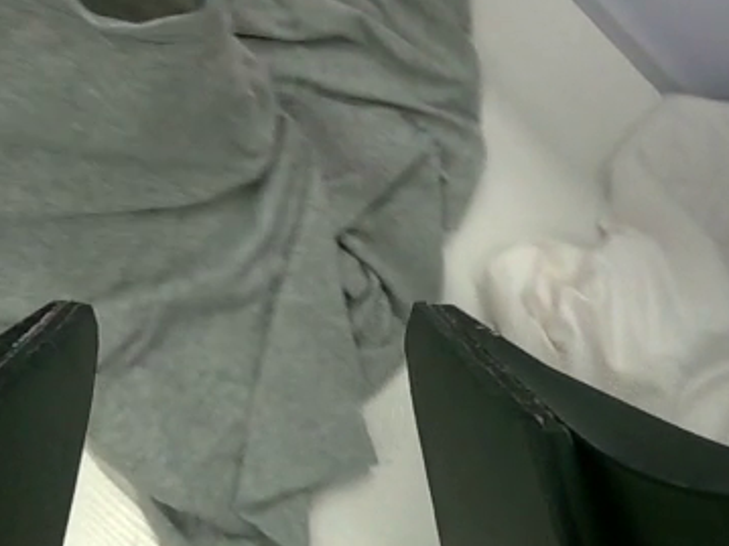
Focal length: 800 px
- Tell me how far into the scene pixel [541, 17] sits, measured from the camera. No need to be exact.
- 58 cm
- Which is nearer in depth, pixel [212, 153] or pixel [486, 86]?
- Pixel [212, 153]
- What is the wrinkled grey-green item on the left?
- It is a piece of soft fabric that looks like a shirt.
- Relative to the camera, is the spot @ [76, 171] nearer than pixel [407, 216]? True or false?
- True
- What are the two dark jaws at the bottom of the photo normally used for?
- Gripping and picking things up
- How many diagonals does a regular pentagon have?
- A regular pentagon has five diagonals.
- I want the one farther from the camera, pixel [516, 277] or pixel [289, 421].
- Pixel [516, 277]
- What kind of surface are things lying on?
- A white, flat surface
